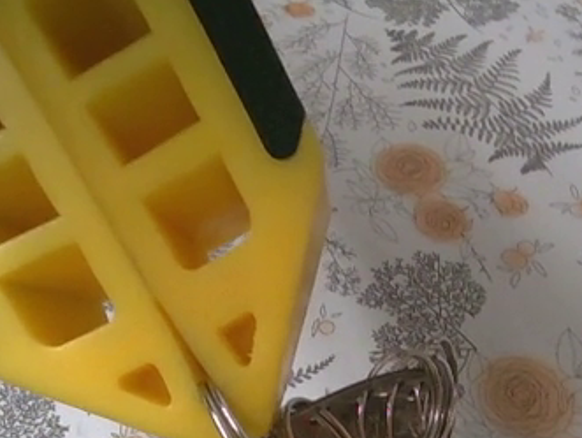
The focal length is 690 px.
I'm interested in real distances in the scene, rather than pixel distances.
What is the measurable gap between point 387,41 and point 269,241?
0.415m

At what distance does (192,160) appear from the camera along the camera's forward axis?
0.256ft

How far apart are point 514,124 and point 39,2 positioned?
0.372 metres

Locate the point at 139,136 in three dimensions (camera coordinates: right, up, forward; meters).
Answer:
(-0.018, 0.010, 0.083)

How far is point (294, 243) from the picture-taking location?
0.080 meters

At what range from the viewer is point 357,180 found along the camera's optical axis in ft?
1.247

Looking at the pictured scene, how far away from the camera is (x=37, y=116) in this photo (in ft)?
0.248

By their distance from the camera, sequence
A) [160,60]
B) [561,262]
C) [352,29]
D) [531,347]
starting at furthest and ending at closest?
[352,29], [561,262], [531,347], [160,60]

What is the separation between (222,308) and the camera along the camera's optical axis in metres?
0.080

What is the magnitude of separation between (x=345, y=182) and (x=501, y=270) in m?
0.097

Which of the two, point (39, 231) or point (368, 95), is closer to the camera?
point (39, 231)

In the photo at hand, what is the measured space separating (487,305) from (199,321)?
26.2cm

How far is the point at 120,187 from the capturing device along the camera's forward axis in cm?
7.8

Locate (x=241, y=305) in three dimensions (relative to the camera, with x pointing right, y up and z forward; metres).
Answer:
(-0.006, -0.010, 0.081)

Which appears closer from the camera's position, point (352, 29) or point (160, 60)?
point (160, 60)

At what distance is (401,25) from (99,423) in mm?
336

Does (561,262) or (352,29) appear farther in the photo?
(352,29)

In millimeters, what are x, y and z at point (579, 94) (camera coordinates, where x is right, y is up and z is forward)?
(178, 76, 429)

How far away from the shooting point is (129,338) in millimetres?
79

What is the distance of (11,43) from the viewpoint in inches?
2.96

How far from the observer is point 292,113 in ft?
0.257

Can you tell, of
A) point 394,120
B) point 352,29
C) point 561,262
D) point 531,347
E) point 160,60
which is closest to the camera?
point 160,60
